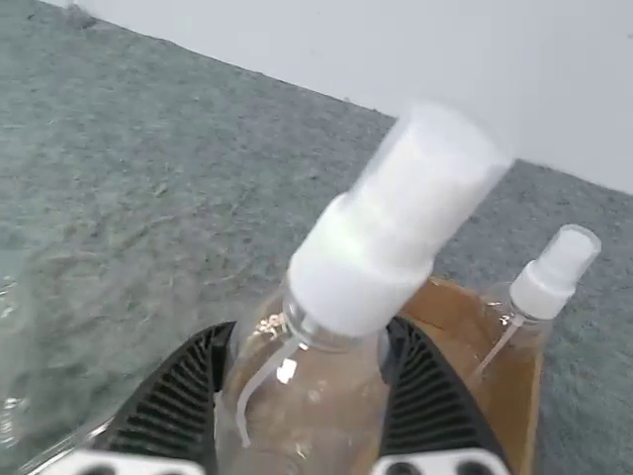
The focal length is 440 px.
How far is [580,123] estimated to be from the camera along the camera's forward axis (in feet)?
1.387

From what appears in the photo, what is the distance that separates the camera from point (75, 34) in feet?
1.614

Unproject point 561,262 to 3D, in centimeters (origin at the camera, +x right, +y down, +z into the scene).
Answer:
(11.1, 1.1, 21.2)

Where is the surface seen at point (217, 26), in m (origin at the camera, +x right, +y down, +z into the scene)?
(-0.114, -0.223, 0.471)

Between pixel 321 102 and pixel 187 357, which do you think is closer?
pixel 187 357

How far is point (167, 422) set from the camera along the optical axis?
8.2 cm

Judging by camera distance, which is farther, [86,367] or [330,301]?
[86,367]

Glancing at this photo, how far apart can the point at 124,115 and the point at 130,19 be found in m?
0.154

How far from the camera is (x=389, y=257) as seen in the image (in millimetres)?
77

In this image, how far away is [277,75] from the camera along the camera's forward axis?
490mm

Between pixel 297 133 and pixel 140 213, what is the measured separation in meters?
0.170

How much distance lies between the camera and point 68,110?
416 millimetres

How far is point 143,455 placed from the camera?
0.238ft

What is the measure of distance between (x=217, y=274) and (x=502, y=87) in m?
0.313

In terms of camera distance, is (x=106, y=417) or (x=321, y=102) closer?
(x=106, y=417)

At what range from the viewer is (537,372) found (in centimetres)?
26.6

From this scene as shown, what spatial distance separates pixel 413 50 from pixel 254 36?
166 mm

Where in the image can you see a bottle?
(298,421)
